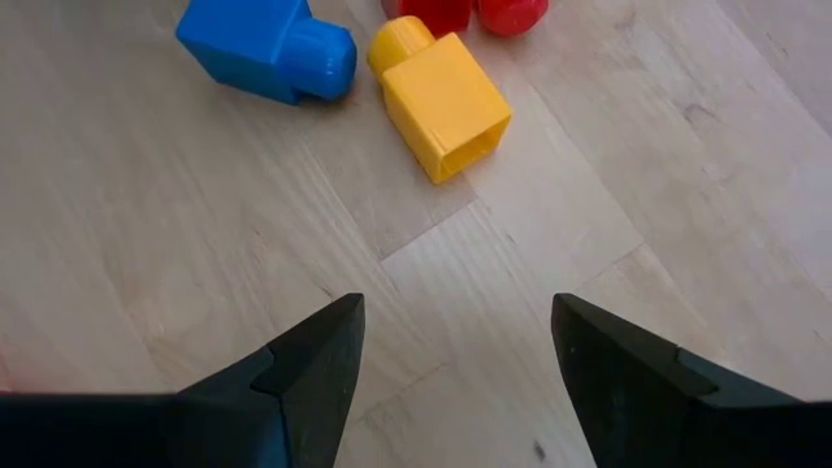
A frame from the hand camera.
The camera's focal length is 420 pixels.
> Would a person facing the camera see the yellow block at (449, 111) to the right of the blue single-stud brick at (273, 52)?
No.
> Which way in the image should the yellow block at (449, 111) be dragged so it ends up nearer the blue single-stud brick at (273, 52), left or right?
Left.
